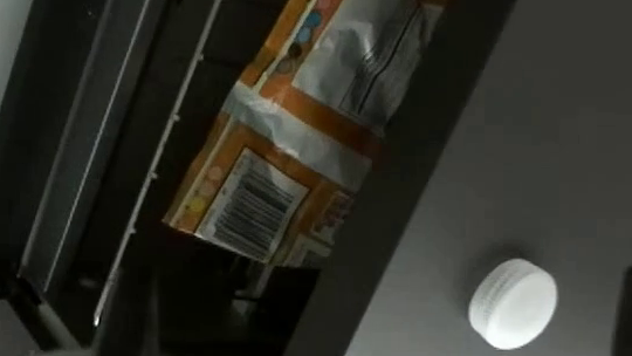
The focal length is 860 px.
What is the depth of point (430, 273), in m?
0.233
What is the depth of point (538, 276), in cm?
24.3
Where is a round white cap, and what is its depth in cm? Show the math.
Position in the image: (510, 309)
Endpoints: (482, 336), (546, 272)
Apparent span = sqrt((546 - 482)^2 + (336 - 272)^2) = 91 px
Real span: about 2.6 cm
Depth = focal length * real span / apparent span = 860 * 2.6 / 91 = 24.6 cm
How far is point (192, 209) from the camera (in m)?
0.306
